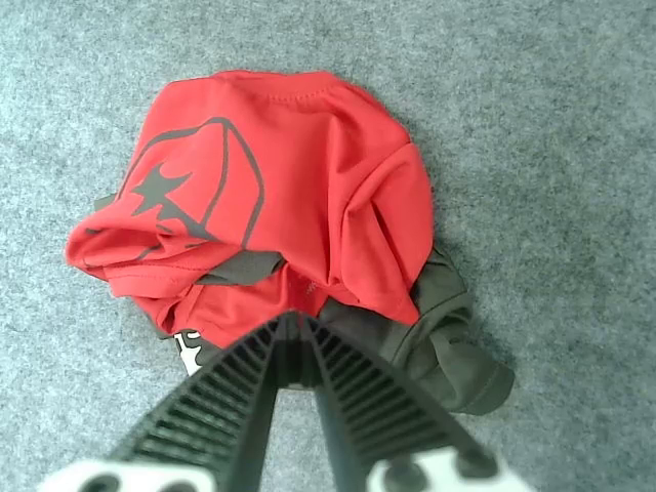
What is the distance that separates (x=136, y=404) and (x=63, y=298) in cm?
8.5

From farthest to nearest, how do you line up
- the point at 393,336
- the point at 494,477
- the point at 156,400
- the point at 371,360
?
1. the point at 156,400
2. the point at 393,336
3. the point at 371,360
4. the point at 494,477

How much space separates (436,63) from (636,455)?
26.2cm

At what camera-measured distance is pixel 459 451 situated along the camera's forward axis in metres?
0.078

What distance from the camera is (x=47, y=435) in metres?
0.303

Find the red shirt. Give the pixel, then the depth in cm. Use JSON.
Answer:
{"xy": [276, 195], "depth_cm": 22.0}

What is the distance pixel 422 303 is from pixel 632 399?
13.9cm

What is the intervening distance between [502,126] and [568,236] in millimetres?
77

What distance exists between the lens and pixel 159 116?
263 millimetres

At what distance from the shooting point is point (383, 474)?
2.81 inches

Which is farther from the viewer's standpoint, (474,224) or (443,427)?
(474,224)

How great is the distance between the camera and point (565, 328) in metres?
0.275

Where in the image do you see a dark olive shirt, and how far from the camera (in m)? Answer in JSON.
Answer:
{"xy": [452, 349], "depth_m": 0.254}

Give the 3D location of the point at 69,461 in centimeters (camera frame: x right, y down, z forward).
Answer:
(-16.7, 14.0, 30.0)

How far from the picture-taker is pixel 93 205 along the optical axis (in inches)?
12.13

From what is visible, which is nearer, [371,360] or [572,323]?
[371,360]

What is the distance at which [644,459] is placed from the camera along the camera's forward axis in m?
0.267

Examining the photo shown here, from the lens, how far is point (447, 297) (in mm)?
253

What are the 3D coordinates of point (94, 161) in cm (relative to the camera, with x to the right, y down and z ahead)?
(-15.5, -5.7, 31.0)
